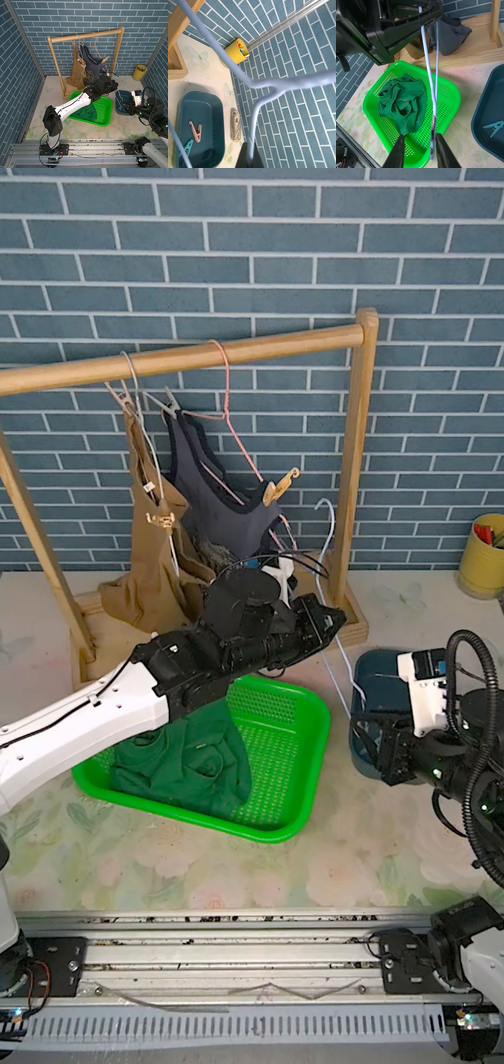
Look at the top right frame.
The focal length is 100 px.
[INFO] lateral gap from the jaws to the dark blue bin near x=476, y=111: Right: 15.6 centimeters
[INFO] end effector to the teal clothespin near x=494, y=126 axial: 14.4 centimeters
[INFO] the dark blue bin near x=476, y=111 forward offset from the jaw tips along the gripper's axis: 15.1 centimeters
[INFO] the teal clothespin near x=494, y=126 lateral position vs fingertips: Right: 21.4 centimeters
